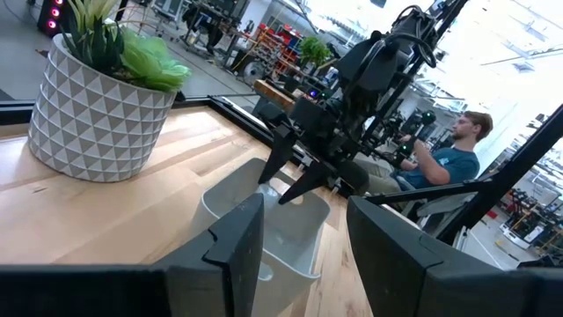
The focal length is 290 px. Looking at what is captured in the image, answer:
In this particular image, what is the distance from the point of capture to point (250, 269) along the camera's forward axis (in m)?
0.085

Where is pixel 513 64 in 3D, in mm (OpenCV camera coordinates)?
(3089, -1295, 3786)

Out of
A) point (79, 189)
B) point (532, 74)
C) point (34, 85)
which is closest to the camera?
point (79, 189)

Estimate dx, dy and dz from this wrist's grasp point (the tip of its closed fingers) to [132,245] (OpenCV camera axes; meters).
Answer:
(-0.160, 0.064, 0.171)

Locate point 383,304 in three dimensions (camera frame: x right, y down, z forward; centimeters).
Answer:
(2.8, 3.9, 7.8)

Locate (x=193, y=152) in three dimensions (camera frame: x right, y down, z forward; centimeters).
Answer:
(-16.2, -1.5, 51.1)

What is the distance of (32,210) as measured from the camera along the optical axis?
253 mm

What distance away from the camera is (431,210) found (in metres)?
0.794

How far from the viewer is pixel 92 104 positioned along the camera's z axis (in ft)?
0.927

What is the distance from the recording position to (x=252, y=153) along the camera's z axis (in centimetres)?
65.9

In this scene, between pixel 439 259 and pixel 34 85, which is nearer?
pixel 439 259

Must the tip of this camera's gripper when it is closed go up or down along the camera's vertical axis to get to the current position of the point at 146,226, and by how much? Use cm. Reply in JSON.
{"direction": "down", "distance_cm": 5.3}

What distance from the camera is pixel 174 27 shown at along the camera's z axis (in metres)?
4.560

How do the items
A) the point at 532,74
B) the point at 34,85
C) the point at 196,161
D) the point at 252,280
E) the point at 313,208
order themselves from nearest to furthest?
the point at 252,280
the point at 313,208
the point at 196,161
the point at 34,85
the point at 532,74

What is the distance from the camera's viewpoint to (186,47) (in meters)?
4.507

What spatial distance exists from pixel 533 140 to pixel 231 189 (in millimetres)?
662

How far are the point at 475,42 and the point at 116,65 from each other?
488.0 cm

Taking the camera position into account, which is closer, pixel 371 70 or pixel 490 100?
pixel 371 70

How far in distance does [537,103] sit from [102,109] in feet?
15.519

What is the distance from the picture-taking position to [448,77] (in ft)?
13.635

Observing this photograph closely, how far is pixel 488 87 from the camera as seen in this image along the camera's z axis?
12.987 feet

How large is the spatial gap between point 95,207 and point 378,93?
34.1 centimetres

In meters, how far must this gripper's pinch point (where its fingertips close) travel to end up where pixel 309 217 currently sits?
0.329

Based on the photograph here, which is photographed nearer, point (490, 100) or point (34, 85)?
point (34, 85)

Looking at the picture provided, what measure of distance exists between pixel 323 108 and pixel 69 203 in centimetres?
28.8

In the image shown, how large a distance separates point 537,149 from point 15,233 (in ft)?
2.847

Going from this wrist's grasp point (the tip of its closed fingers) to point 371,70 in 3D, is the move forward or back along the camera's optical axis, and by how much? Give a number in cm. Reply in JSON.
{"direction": "forward", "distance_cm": 21.6}
